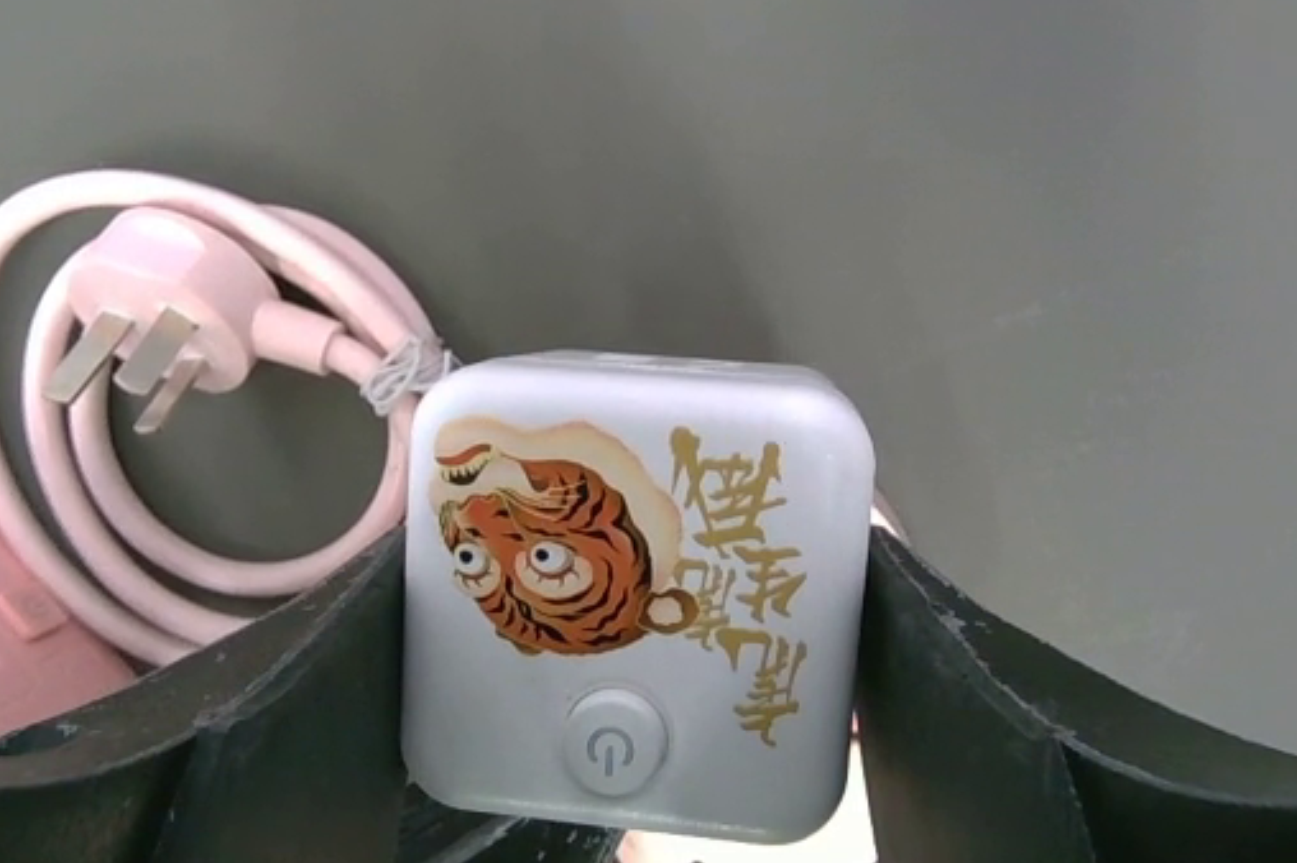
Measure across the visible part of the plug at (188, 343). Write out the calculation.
True size ≈ 4.0 cm
Opposite edges: (157, 430), (227, 235)
Apparent size = √((227 − 157)² + (430 − 235)²) = 207 px
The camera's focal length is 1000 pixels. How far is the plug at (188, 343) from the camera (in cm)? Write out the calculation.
Distance = focal length × true size ÷ apparent size = 1000 × 4.0 ÷ 207 = 19.3 cm
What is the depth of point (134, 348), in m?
0.191
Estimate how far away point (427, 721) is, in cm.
12.4
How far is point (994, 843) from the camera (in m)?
0.084
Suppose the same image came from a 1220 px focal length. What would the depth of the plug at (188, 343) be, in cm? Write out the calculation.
Distance = focal length × true size ÷ apparent size = 1220 × 4.0 ÷ 207 = 23.6 cm
